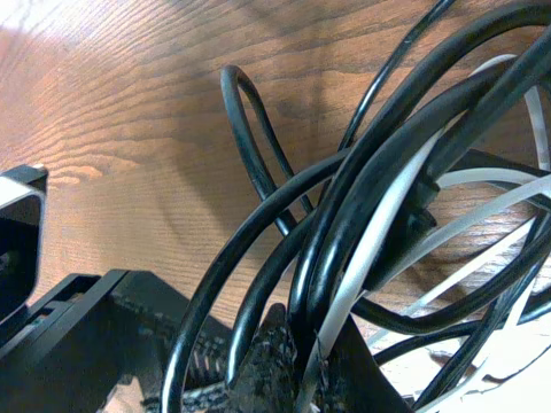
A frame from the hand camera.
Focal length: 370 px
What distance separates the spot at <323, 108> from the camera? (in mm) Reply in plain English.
The z-distance from the camera to the spot at <323, 108> is 185 millimeters.
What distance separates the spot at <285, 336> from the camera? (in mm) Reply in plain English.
The z-distance from the camera to the spot at <285, 336> is 77 millimeters.
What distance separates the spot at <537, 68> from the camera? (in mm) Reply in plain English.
The z-distance from the camera to the spot at <537, 68> is 69 millimeters.
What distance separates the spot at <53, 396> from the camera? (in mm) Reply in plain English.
The z-distance from the camera to the spot at <53, 396> is 121 millimeters.
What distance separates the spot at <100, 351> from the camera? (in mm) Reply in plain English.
The z-distance from the camera to the spot at <100, 351> is 143 millimeters.
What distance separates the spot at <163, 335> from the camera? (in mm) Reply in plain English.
The z-distance from the camera to the spot at <163, 335> is 142 millimeters.
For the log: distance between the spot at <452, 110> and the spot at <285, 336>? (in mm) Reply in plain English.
Straight-line distance, the spot at <452, 110> to the spot at <285, 336>: 58 millimeters.
